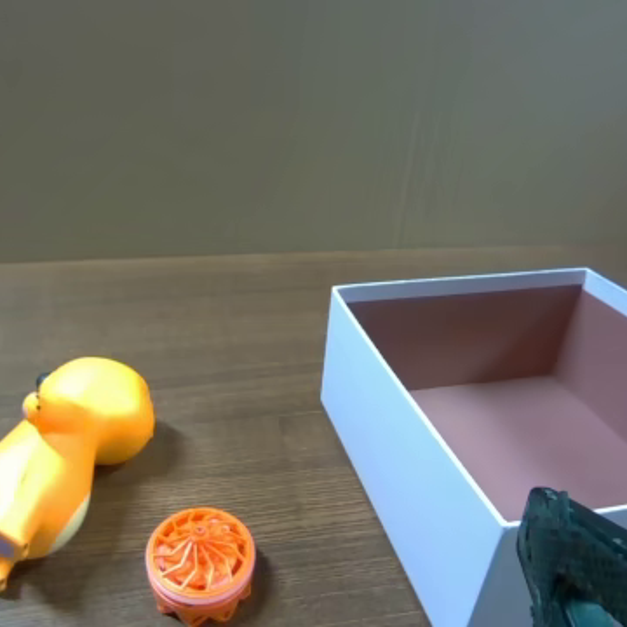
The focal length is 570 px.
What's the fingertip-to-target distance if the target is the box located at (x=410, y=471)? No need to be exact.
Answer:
Approximately 0.19 metres.
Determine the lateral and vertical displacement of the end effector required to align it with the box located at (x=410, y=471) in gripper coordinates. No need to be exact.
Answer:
0.07 metres right / 0.11 metres down.
